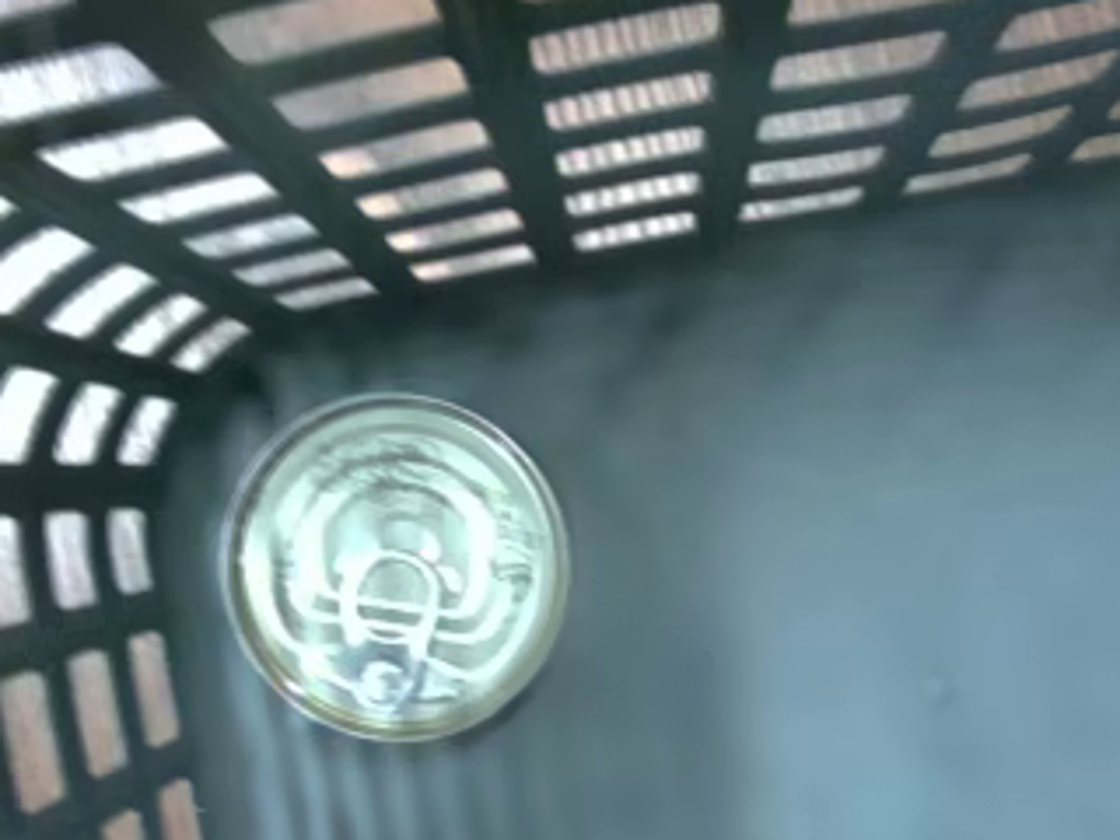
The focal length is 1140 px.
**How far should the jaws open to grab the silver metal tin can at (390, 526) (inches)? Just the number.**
3.1

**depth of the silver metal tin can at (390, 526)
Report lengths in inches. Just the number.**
10.0

